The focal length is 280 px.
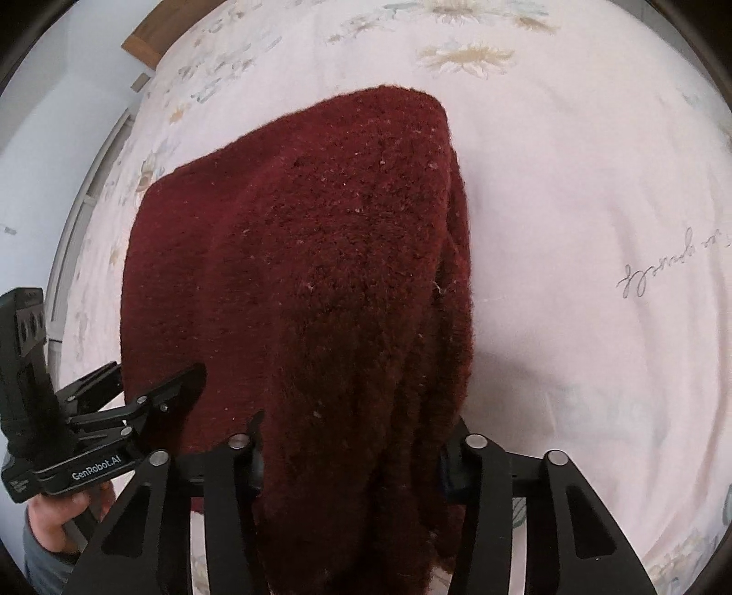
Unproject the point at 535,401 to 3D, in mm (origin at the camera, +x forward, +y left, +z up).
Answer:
(105, -78, -39)

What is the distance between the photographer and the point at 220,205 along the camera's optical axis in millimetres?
149

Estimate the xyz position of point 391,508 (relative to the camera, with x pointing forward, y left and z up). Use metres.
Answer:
(0.076, -0.010, -0.063)

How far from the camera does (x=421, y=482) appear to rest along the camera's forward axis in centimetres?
8.1

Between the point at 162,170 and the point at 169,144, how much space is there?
84mm

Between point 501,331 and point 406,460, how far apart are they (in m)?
0.073

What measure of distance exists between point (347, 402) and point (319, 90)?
269mm

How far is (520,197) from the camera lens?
4.77 inches

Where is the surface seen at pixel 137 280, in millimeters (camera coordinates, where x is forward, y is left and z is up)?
(154, 159, 24)

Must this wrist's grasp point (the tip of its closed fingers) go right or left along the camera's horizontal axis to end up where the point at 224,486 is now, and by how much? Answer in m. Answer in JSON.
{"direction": "left", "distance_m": 0.036}

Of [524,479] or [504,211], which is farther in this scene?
[504,211]

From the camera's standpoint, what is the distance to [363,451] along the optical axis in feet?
0.253

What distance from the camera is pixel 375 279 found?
0.261 feet

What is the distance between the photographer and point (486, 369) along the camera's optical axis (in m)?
0.117

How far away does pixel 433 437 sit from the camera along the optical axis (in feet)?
0.272

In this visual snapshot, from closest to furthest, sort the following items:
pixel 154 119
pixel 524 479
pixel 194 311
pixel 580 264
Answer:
pixel 524 479, pixel 580 264, pixel 194 311, pixel 154 119

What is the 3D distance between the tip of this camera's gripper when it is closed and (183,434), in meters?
0.111

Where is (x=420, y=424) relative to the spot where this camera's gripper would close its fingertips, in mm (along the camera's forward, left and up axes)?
(-44, -18, 1)

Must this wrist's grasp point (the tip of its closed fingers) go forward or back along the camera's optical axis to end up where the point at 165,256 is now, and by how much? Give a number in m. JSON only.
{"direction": "forward", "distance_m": 0.022}

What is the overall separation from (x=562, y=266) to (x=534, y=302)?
2.4 centimetres

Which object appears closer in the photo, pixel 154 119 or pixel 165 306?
pixel 165 306

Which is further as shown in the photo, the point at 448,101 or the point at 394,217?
the point at 448,101

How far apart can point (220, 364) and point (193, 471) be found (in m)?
0.079

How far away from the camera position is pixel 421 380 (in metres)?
0.085

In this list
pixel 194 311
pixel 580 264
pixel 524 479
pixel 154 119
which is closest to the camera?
pixel 524 479

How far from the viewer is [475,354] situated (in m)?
0.121

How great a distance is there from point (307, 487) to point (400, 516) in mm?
33
